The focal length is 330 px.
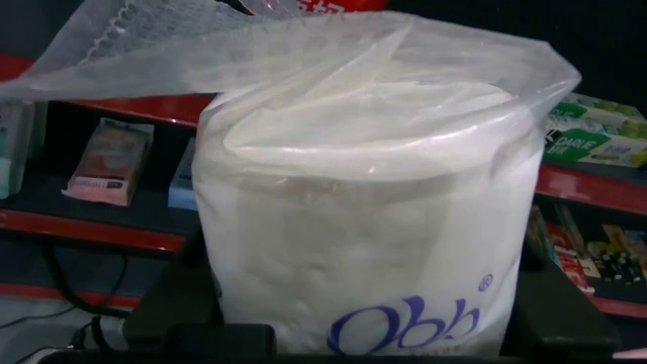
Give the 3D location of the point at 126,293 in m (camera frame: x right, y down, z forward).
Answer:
(-0.582, 0.334, 0.965)

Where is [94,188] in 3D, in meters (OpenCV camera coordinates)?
(-0.479, 0.016, 0.682)

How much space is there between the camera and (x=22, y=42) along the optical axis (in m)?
0.341

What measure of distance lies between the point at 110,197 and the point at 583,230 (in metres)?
1.262

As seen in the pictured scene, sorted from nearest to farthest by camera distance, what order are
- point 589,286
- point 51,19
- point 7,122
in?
point 51,19, point 7,122, point 589,286

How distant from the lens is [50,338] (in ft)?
3.037

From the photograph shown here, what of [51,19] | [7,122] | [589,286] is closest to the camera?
[51,19]

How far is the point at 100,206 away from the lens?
2.273 feet

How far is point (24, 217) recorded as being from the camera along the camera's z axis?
0.657 meters

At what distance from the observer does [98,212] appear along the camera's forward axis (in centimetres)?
68.6

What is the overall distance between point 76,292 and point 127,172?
502mm

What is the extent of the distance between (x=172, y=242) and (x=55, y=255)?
0.528 m

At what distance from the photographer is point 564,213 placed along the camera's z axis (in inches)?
38.67

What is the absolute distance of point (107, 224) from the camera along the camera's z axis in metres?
0.683

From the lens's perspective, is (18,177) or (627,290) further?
(627,290)

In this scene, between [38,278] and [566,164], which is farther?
[38,278]

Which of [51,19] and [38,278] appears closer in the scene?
[51,19]

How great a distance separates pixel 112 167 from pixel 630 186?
0.930 meters

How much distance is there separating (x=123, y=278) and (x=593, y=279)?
4.366 feet

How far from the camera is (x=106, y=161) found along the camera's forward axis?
0.714 meters

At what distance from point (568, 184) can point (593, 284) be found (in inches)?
25.06

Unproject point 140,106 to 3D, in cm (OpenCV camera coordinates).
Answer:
(-19.4, -7.9, 34.6)

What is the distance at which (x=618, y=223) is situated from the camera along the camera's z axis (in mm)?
1022
